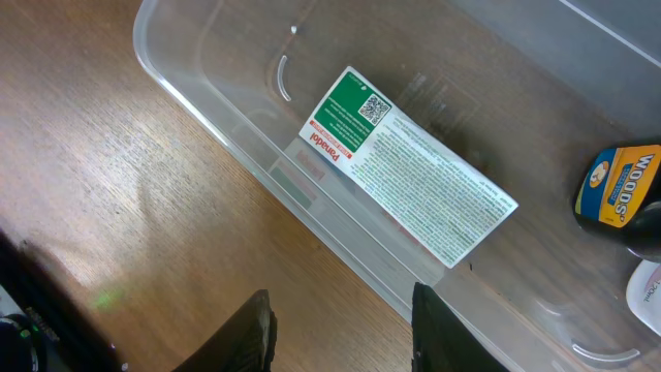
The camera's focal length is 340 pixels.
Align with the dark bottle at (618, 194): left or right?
right
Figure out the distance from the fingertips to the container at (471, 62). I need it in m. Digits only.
0.176
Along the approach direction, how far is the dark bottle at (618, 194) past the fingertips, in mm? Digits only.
59
